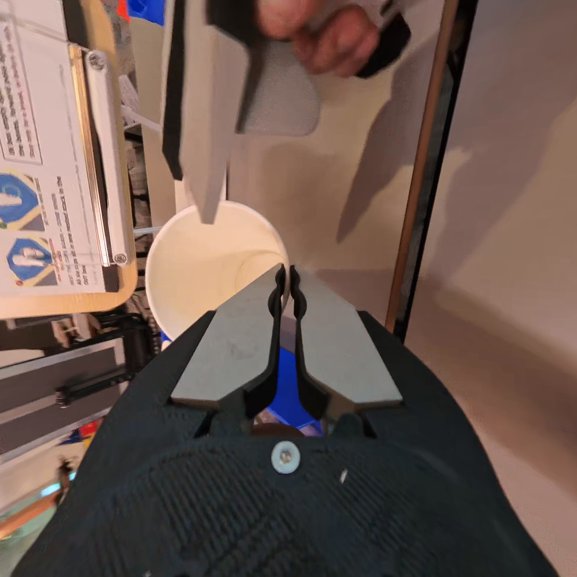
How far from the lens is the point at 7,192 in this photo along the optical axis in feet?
0.804

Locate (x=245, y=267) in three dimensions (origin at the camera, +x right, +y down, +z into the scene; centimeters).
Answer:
(-3.2, -1.6, 18.2)

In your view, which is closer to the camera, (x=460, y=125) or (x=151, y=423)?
(x=151, y=423)

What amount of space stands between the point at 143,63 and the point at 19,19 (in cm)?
33.2

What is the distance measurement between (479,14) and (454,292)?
0.625 ft

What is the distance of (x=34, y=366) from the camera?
59.3 cm

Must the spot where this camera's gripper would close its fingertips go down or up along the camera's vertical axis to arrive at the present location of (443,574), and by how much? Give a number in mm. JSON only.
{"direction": "down", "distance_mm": 58}

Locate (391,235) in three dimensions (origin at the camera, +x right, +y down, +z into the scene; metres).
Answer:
(0.095, -0.049, 0.225)

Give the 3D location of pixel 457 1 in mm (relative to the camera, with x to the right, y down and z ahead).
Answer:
(118, -200, 169)

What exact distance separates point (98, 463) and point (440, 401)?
0.082 metres

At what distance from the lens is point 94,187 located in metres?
0.270

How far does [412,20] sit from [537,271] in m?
0.209

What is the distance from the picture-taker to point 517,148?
161mm

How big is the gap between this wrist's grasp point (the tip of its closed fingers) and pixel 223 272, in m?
0.054

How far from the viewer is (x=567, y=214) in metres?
0.152

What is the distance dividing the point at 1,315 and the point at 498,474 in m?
0.527

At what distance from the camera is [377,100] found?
212 mm

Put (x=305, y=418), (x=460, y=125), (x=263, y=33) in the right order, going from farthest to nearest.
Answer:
1. (x=305, y=418)
2. (x=460, y=125)
3. (x=263, y=33)

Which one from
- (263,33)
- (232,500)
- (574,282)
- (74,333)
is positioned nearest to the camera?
(232,500)

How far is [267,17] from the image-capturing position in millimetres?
83

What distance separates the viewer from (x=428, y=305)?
0.703ft

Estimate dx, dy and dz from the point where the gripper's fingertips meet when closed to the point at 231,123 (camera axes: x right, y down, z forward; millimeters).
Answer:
(-21, -47, -62)

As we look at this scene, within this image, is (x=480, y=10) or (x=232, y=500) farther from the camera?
(x=480, y=10)

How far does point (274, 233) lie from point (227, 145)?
4.8 cm

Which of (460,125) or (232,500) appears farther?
(460,125)

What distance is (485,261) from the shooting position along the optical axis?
18.3 centimetres

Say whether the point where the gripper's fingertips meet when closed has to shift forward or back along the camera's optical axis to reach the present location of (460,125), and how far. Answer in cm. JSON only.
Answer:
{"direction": "forward", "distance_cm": 2.6}
